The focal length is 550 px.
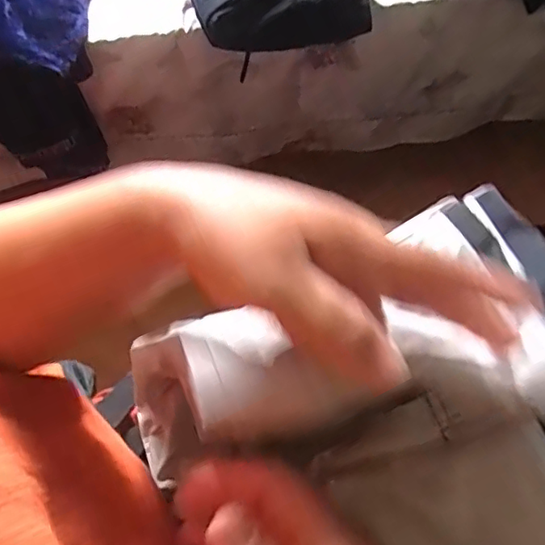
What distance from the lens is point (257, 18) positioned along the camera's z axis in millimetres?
600

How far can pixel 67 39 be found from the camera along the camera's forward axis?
1.919 ft

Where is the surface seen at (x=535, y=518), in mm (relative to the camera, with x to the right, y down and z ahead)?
(163, 151, 390)

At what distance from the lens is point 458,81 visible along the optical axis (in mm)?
838

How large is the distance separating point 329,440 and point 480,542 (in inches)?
4.07

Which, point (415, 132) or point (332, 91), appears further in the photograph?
point (415, 132)

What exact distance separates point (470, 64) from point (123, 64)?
1.650ft

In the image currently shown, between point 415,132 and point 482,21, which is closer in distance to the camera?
point 482,21

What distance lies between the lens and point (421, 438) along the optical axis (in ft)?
1.31

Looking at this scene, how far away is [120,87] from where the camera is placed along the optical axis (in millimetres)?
691

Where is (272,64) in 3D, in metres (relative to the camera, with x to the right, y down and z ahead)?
(0.000, -0.281, 0.720)

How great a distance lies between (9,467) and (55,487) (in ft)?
0.14

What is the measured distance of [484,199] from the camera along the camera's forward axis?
0.37 m

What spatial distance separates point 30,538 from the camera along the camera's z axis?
0.813 ft

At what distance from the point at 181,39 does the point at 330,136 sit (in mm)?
316

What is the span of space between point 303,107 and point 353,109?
8.1 cm

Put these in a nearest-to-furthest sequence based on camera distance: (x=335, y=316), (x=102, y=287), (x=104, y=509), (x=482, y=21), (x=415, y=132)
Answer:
(x=335, y=316) → (x=102, y=287) → (x=104, y=509) → (x=482, y=21) → (x=415, y=132)

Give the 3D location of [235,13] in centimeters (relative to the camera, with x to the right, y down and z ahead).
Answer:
(-4.2, -29.2, 59.0)

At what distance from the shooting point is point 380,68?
2.529 feet

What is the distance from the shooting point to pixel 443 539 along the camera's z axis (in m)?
0.37

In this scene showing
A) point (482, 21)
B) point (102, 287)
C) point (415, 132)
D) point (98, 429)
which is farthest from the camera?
point (415, 132)

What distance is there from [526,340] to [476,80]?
0.67 metres

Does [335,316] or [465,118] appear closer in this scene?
[335,316]
